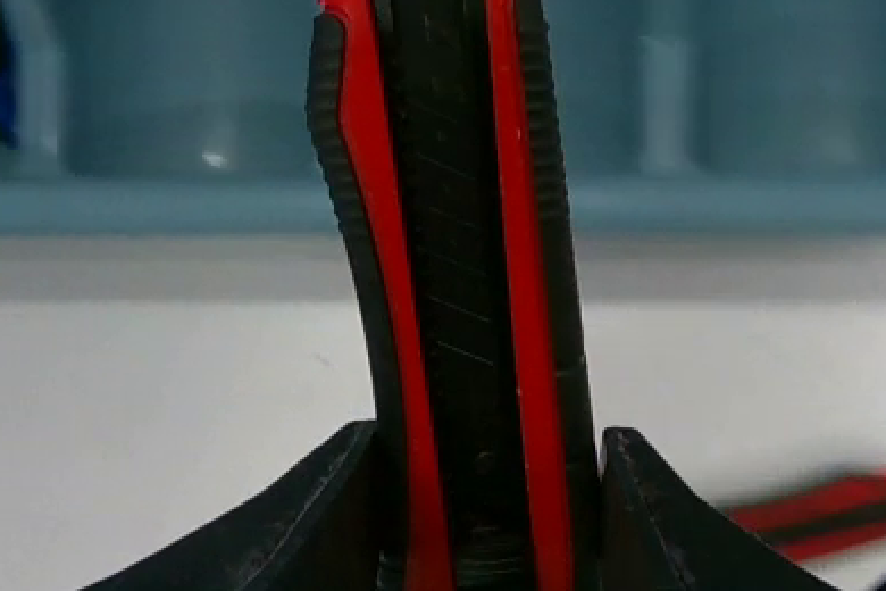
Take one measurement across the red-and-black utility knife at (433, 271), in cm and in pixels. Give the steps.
Real size ≈ 3.2 cm
Endpoints: (354, 281), (571, 256)
Size in pixels = √((571 − 354)² + (281 − 256)²) = 218 px
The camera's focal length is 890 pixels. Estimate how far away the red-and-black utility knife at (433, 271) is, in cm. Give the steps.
Distance = focal length × real size ÷ size in pixels = 890 × 3.2 ÷ 218 = 13.1 cm
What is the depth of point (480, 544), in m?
0.140
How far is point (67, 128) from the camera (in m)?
0.346
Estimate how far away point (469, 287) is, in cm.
13.0
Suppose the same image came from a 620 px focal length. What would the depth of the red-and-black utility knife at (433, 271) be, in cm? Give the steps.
Distance = focal length × real size ÷ size in pixels = 620 × 3.2 ÷ 218 = 9.1 cm
